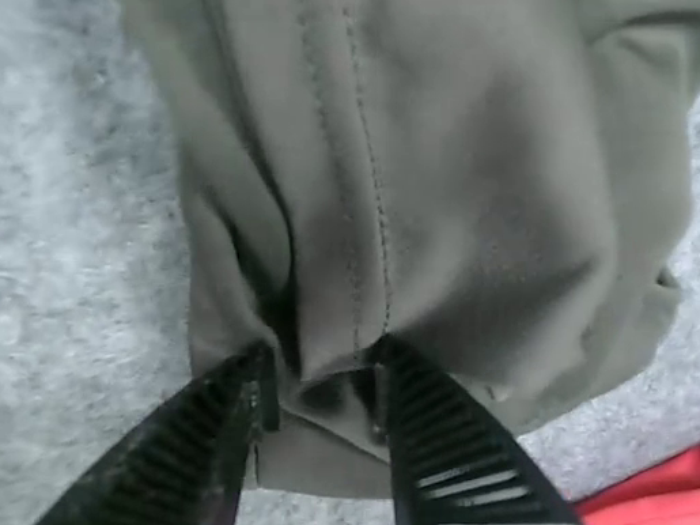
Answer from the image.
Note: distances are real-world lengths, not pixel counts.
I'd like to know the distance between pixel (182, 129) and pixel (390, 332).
5.8 cm

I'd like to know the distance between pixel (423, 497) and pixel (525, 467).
1.7 cm

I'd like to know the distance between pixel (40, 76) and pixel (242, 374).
6.5 cm

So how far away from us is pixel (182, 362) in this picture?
14.6 cm

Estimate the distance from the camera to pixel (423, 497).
8.8 cm

